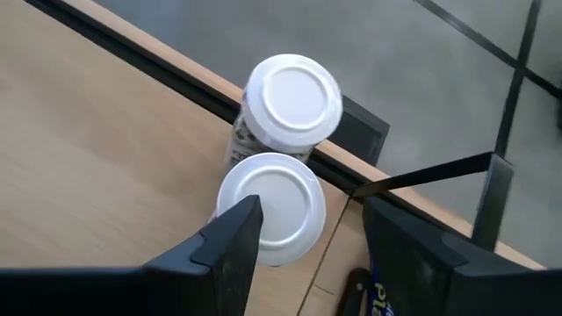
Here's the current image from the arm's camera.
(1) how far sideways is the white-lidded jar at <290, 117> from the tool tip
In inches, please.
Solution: 0.3 left
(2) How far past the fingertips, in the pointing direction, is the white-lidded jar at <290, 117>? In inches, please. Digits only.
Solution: 1.1
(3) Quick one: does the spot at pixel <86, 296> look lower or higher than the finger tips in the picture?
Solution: lower
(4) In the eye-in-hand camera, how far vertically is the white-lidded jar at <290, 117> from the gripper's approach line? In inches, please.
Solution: 1.2 up
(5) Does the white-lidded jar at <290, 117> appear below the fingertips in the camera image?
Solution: no
